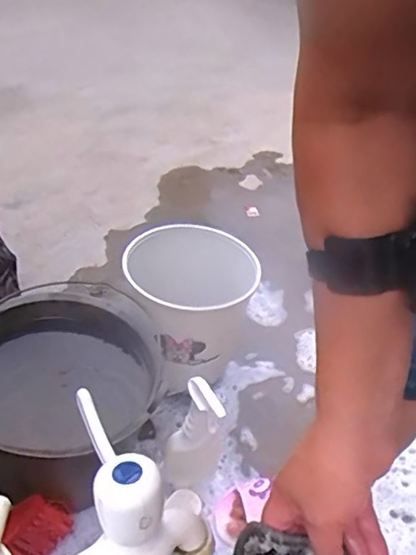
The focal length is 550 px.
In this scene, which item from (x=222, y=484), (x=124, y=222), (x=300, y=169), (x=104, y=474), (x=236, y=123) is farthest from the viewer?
(x=236, y=123)

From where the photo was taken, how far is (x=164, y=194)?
162.2cm

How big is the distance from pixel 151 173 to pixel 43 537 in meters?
1.16

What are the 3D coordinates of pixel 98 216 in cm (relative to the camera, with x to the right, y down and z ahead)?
(-29.9, -16.7, 148.7)

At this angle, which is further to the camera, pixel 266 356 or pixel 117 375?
pixel 266 356

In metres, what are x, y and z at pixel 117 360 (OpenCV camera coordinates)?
(-0.146, 0.133, 0.883)

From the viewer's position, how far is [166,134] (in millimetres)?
1876

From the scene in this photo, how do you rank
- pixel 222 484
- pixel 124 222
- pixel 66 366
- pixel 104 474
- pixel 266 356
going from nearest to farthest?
1. pixel 104 474
2. pixel 66 366
3. pixel 222 484
4. pixel 266 356
5. pixel 124 222

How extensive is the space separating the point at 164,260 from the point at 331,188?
2.177ft

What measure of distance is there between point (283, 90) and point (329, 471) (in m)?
1.98

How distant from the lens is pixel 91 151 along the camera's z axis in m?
1.78

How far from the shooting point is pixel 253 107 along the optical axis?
2.07 meters

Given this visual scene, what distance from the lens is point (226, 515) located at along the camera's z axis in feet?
2.93

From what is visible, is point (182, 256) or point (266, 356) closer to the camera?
point (182, 256)

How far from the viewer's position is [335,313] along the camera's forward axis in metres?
0.36

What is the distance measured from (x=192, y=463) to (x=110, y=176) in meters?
0.99

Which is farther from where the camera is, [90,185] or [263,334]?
[90,185]

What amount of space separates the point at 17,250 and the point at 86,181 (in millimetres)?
374

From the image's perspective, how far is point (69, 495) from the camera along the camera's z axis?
0.83 metres

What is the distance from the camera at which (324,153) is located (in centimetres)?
34.0

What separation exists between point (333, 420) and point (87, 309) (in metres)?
0.60

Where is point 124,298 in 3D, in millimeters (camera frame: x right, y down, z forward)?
(-139, 35, 905)

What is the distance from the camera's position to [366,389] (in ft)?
1.16
